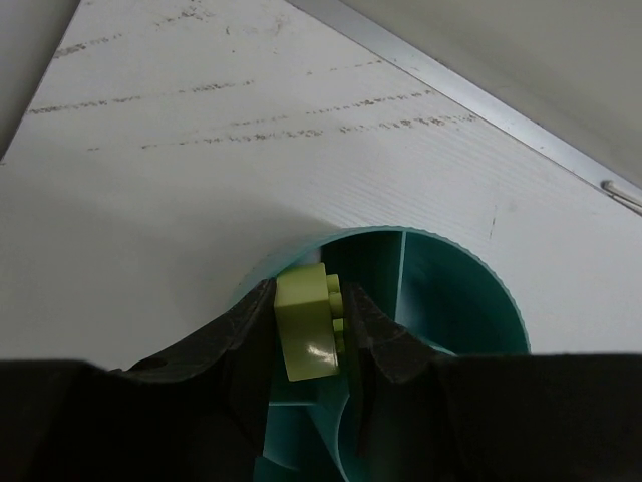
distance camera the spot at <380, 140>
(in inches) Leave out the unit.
10.3
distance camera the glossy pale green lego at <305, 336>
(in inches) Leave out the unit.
5.4
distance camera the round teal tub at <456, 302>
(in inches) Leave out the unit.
8.6
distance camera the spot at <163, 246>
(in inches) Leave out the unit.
9.0
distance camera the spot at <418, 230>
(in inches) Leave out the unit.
6.6
